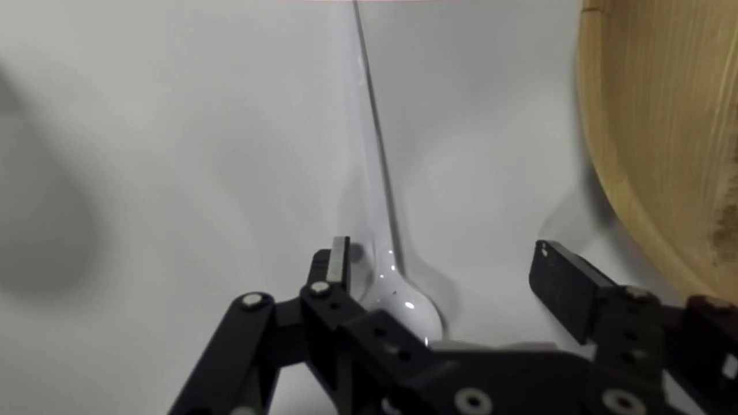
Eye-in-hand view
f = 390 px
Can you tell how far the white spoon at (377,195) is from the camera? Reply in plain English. The range from the camera to the white spoon at (377,195) is 155 mm.
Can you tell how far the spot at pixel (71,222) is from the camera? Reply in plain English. The range from the camera to the spot at pixel (71,222) is 169 mm.
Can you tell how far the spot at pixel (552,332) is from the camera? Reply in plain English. The range from the camera to the spot at pixel (552,332) is 167 mm.
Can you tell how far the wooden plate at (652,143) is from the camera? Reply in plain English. The range from the camera to the wooden plate at (652,143) is 137 mm.
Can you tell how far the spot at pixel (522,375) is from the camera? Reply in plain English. The range from the camera to the spot at pixel (522,375) is 80 mm.
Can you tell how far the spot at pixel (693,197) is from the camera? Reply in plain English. The range from the camera to the spot at pixel (693,197) is 139 mm.
